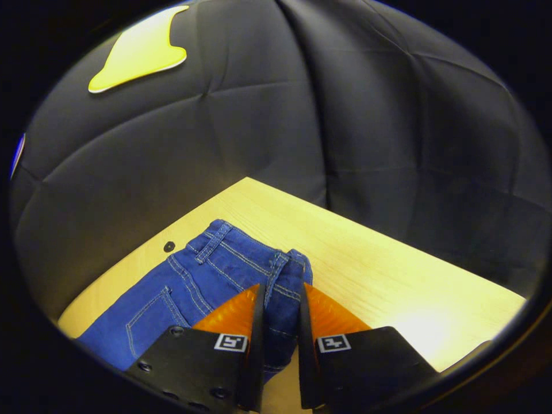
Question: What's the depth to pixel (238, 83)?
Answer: It's 24.7 centimeters away.

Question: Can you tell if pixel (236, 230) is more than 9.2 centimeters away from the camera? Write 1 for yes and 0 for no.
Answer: 1

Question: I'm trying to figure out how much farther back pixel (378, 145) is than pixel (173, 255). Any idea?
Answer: Depth difference is 22.2 centimeters.

